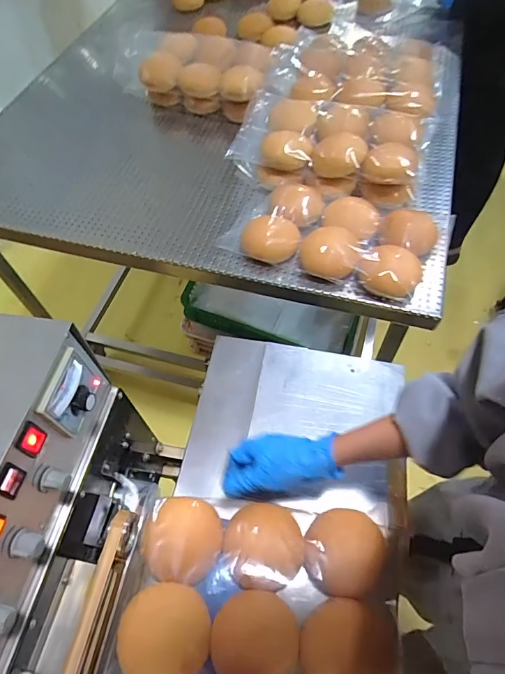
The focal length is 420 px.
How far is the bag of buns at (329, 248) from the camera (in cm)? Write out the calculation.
Opposite edges: (237, 219), (423, 273)
True span ≈ 34.3 cm
Span in the image = √((423 − 237)² + (273 − 219)²) = 194 px
Distance from the camera = focal length × true span ÷ span in the image = 420 × 34.3 ÷ 194 = 74.3 cm
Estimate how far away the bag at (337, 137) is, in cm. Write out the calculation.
Opposite edges: (236, 135), (420, 156)
True span ≈ 36.5 cm
Span in the image = √((420 − 236)² + (156 − 135)²) = 185 px
Distance from the camera = focal length × true span ÷ span in the image = 420 × 36.5 ÷ 185 = 82.9 cm
